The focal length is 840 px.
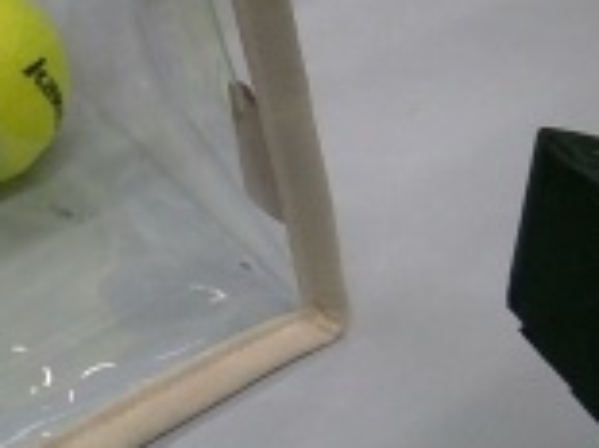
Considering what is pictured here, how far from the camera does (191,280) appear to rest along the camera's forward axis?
8.83 inches

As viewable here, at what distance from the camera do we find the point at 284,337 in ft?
0.665

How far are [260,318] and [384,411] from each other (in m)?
0.040

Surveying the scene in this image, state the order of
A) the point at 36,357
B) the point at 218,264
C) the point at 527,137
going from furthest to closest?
1. the point at 527,137
2. the point at 218,264
3. the point at 36,357

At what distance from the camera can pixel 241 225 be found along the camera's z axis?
0.240 m

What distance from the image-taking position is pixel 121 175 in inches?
10.35

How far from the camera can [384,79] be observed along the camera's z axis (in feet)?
0.976

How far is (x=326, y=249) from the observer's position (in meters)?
0.196

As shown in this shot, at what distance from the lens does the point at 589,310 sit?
0.098 metres

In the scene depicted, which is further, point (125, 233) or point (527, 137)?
point (527, 137)

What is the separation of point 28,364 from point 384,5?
21.1cm

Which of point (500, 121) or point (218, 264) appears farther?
point (500, 121)

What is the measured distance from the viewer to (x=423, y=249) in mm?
229

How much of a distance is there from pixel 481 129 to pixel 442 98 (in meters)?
0.021

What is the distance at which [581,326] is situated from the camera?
0.100 m

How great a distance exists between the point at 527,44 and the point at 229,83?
0.486 ft

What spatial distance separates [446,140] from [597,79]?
0.191ft

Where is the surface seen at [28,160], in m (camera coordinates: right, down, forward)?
(-0.085, -0.020, 0.255)

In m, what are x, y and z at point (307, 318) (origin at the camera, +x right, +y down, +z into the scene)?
(0.001, 0.022, 0.206)

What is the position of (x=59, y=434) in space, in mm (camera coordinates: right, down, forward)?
(-54, 47, 184)

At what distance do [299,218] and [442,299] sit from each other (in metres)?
0.047

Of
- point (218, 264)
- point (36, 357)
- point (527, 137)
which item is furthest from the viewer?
point (527, 137)
